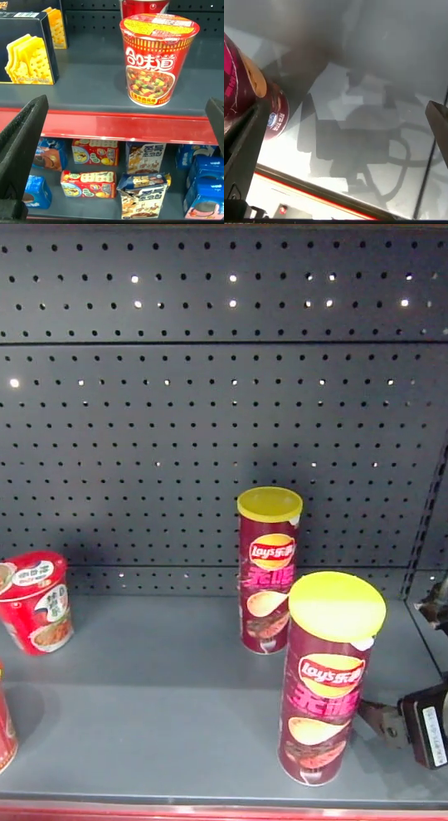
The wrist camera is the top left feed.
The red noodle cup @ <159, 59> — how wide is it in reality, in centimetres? Looks like 8 centimetres.
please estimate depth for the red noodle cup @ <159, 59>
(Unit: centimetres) 24 centimetres from the camera.
